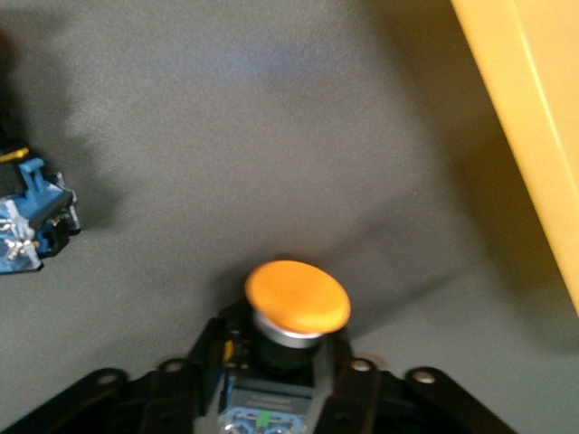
line length the yellow-capped button seen at x=297, y=296 to pixel x=94, y=397:
70 mm
the yellow tray seen at x=535, y=118 depth:
109 mm
viewer distance to pixel x=444, y=385:
103 mm
pixel x=194, y=51 to the yellow tray seen at x=535, y=118 straight line:
114 mm
more distant: pixel x=94, y=397 or pixel x=194, y=51:
pixel x=194, y=51
